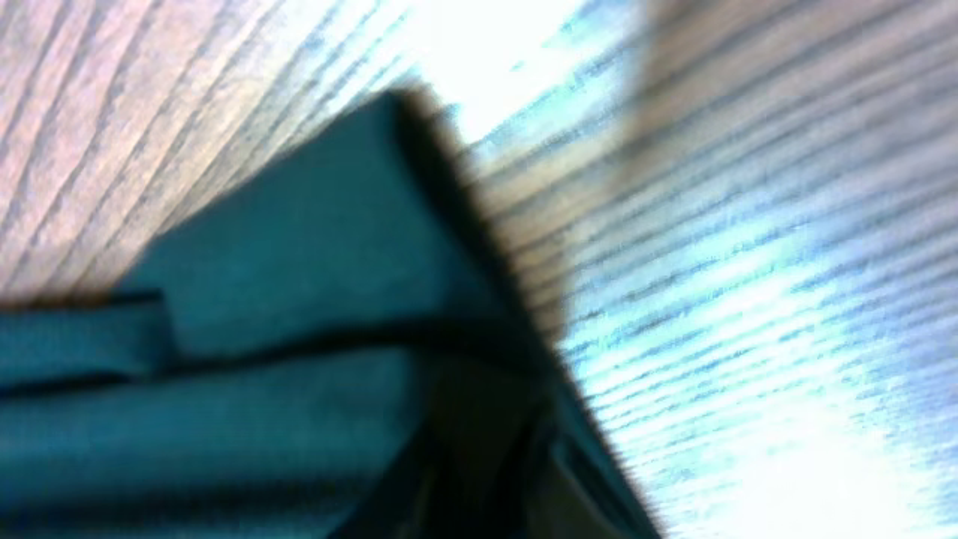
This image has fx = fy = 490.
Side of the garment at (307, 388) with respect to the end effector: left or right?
Relative to my fingers, the garment is on my left.
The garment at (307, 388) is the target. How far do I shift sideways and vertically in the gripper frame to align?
To line the gripper up with the garment at (307, 388) in its own frame, it should move 4.9 centimeters to the left and 2.0 centimeters down.
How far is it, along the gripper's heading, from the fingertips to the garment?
Along the gripper's pointing direction, the garment lies ahead of the fingertips by 4.2 centimeters.
